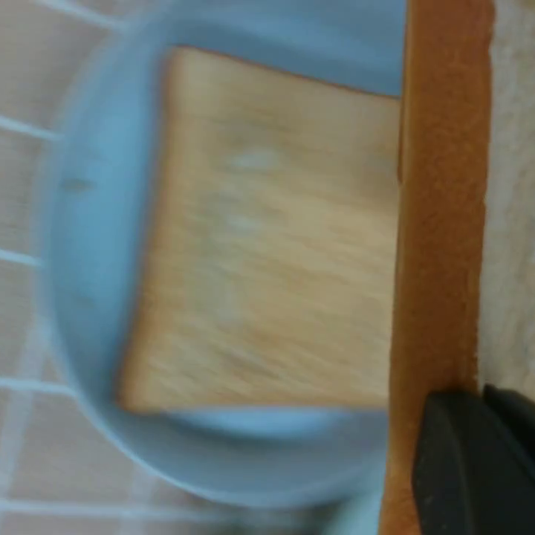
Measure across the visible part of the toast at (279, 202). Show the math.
Physical size ≈ 10.8 cm
Opposite edges: (251, 405), (298, 76)
Size in pixels = √((298 − 251)² + (405 − 76)²) = 332 px
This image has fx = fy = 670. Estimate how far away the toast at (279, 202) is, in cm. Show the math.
Distance from the camera = focal length × physical size ÷ size in pixels = 670 × 10.8 ÷ 332 = 21.8 cm
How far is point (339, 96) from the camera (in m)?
0.22
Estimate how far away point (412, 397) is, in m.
0.11
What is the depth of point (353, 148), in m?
0.23
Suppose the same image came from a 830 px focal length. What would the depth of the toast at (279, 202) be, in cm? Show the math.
Distance from the camera = focal length × physical size ÷ size in pixels = 830 × 10.8 ÷ 332 = 27.0 cm
